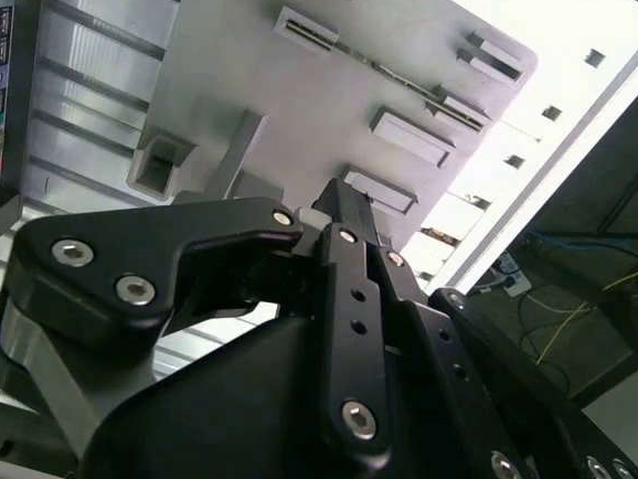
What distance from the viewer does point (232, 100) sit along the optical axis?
294 millimetres

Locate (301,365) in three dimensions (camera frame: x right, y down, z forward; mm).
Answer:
(-3, 23, 81)

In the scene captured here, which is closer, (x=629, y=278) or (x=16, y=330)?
(x=16, y=330)

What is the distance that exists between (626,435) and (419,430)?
1.942 m

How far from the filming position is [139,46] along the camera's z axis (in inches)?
11.10

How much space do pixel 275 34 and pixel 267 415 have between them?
0.838 feet

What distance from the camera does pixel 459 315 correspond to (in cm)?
11.7

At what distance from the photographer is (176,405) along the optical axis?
0.062 m

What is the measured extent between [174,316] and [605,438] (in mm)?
96

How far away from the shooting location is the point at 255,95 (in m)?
0.291

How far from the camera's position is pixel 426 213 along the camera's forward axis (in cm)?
33.7

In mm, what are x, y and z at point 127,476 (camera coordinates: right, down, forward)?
(-23, 28, 52)

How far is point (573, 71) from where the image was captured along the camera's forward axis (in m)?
0.284

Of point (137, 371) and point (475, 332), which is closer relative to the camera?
point (137, 371)

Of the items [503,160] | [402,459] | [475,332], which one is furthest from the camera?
[503,160]

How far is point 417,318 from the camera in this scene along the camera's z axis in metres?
0.100

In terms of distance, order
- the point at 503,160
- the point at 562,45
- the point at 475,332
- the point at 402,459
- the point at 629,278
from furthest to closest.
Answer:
the point at 629,278
the point at 503,160
the point at 562,45
the point at 475,332
the point at 402,459

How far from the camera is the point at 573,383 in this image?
5.478 feet

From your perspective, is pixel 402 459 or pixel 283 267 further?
pixel 283 267

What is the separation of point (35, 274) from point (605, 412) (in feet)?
6.682

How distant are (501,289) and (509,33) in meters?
1.264

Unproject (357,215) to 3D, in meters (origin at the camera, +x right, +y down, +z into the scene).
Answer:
(0.013, -0.008, 0.147)
